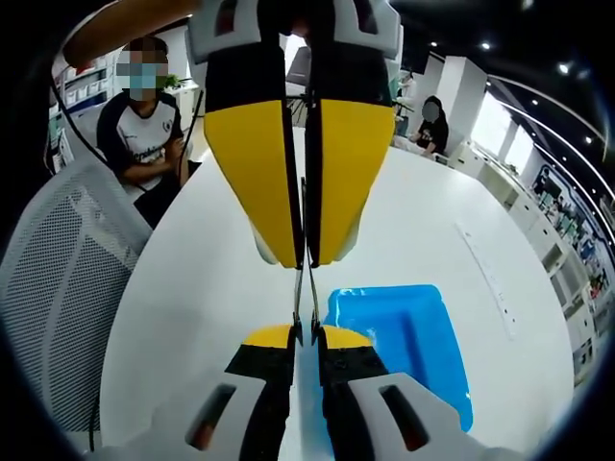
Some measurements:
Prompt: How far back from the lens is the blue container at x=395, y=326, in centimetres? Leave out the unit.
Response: 19.6

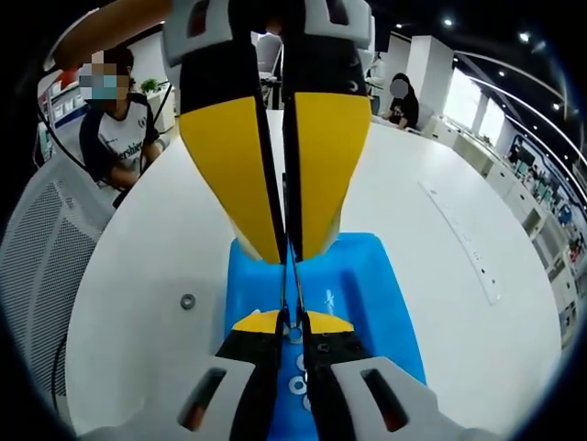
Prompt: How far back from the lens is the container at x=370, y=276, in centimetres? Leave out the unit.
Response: 15.7

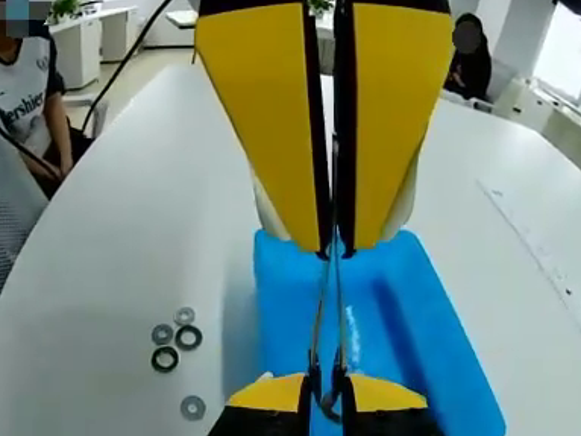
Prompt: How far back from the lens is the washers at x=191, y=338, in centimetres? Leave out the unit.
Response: 20.1

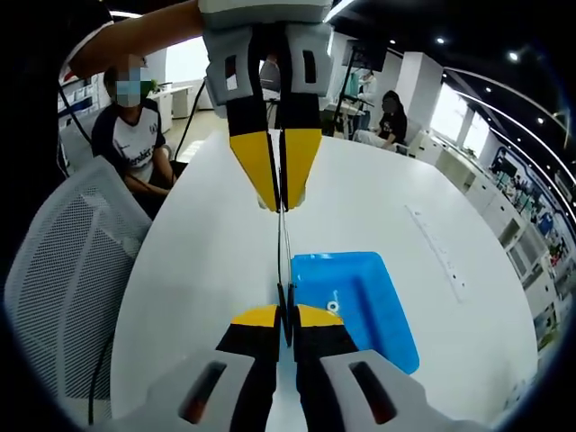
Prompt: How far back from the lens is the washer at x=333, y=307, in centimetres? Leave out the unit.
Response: 22.4

